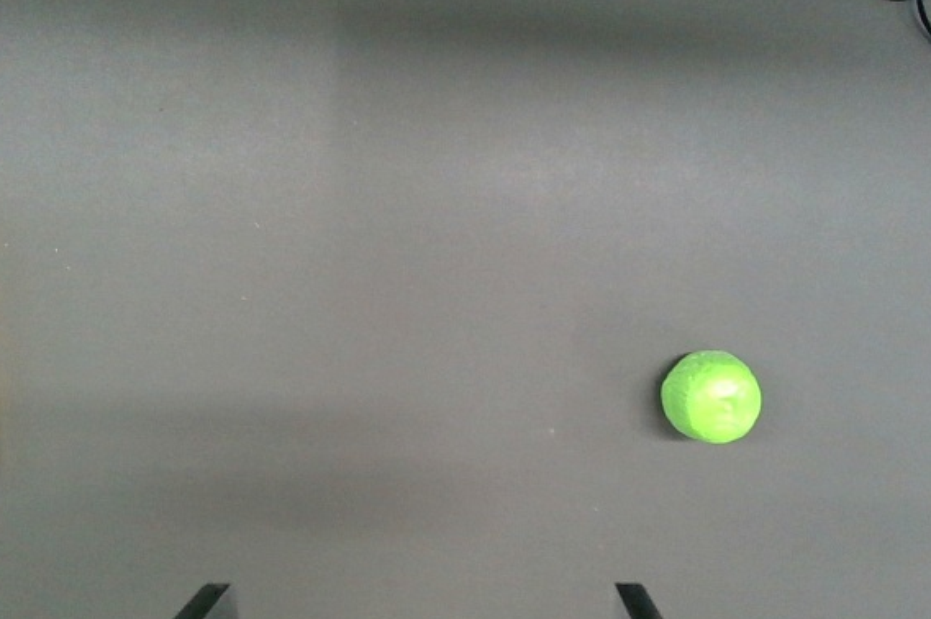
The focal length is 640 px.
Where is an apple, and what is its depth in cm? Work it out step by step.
Location: (712, 398)
Endpoints: (671, 370), (753, 425)
Size in the image = √((753 − 671)² + (425 − 370)²) = 99 px
True size ≈ 7.6 cm
Depth = focal length × true size / size in the image = 640 × 7.6 / 99 = 49.1 cm
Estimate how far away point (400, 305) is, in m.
0.55
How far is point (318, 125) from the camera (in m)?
0.52
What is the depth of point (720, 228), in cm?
52.9
